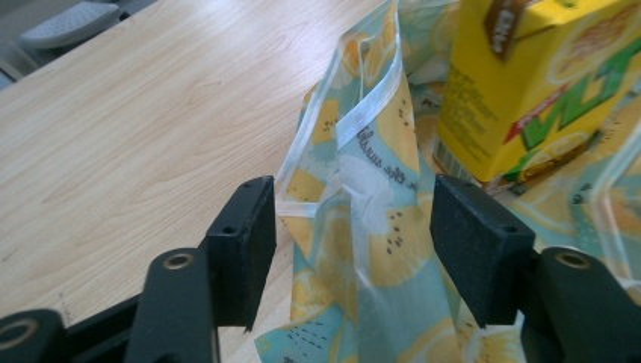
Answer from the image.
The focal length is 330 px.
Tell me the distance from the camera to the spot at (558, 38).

95 mm

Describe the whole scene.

Two dark gripper fingers reach over a light wood-grain table toward a crumpled light blue bag or sheet printed with yellow citrus fruit. A yellow carton with green lettering stands on the printed material at the right. Part of a grey object is visible beyond the table in the top left corner.

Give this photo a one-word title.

Gripper

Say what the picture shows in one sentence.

A black two-fingered gripper is positioned over fruit-patterned material on a wooden table, with a yellow drink carton beside it.

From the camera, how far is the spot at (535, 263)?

69 mm

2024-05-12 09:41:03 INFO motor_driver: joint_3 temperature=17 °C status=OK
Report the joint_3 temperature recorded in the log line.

17 °C

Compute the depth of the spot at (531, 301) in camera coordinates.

66 mm

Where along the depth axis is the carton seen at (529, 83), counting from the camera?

109 mm

